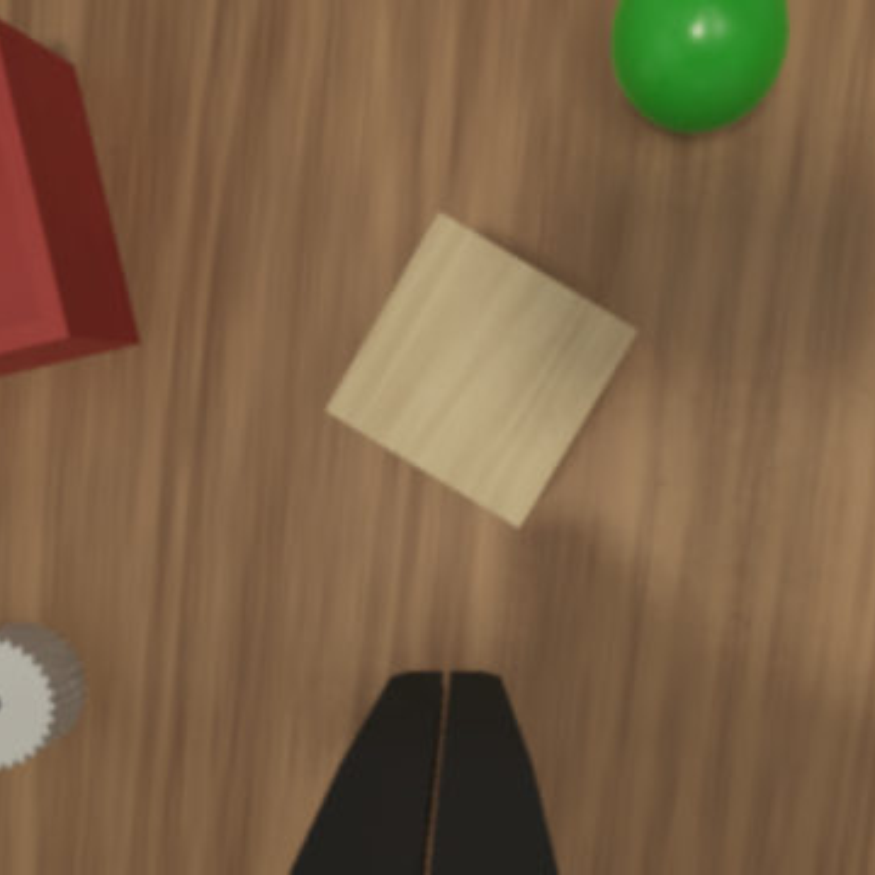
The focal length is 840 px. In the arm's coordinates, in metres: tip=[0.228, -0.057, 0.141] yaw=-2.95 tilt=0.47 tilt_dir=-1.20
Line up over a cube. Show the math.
Cube: at (480, 370)
Where the gripper would land: (521, 534)
Offset right in the picture ≈ -0.006 m
Offset up in the picture ≈ 0.045 m
Picture right, in the arm's axes = (cos(yaw), sin(yaw)) = (cos(-2.95), sin(-2.95)) = (-0.982, -0.190)
Picture up, in the arm's axes = (-sin(yaw), cos(yaw)) = (0.190, -0.982)
Move = offset right * picture right + offset up * picture up = -0.006 * (-0.982, -0.190) + 0.045 * (0.190, -0.982) = (0.014, -0.043) m
Goal = tip + move = (0.228, -0.057) + (0.014, -0.043) = (0.242, -0.100) m
Length of the move = sqrt(0.014^2 + (-0.043)^2) = 0.045 m
Lined up before moving (within 0.02 m)? 0.045 >= 0.02, so no
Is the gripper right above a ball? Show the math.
Ball: at (698, 59)
Where the gripper would land: (521, 534)
Offset right in the picture ≈ 0.043 m
Offset up in the picture ≈ 0.115 m
Picture right, in the arm's axes = (cos(yaw), sin(yaw)) = (cos(-2.95), sin(-2.95)) = (-0.982, -0.190)
Picture up, in the arm's axes = (-sin(yaw), cos(yaw)) = (0.190, -0.982)
Move = offset right * picture right + offset up * picture up = 0.043 * (-0.982, -0.190) + 0.115 * (0.190, -0.982) = (-0.020, -0.121) m
Goal = tip + move = (0.228, -0.057) + (-0.020, -0.121) = (0.208, -0.178) m
Length of the move = sqrt((-0.020)^2 + (-0.121)^2) = 0.123 m
Lined up (within 0.02 m)? 0.123 >= 0.02, so no
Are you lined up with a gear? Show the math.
Gear: at (6, 693)
Where the gripper would land: (521, 534)
Offset right in the picture ≈ -0.142 m
Offset up in the picture ≈ -0.046 m
Picture right, in the arm's axes = (cos(yaw), sin(yaw)) = (cos(-2.95), sin(-2.95)) = (-0.982, -0.190)
Picture up, in the arm's axes = (-sin(yaw), cos(yaw)) = (0.190, -0.982)
Move = offset right * picture right + offset up * picture up = -0.142 * (-0.982, -0.190) + (-0.046) * (0.190, -0.982) = (0.131, 0.072) m
Goal = tip + move = (0.228, -0.057) + (0.131, 0.072) = (0.359, 0.015) m
Length of the move = sqrt(0.131^2 + 0.072^2) = 0.149 m
Lined up (within 0.02 m)? 0.149 >= 0.02, so no
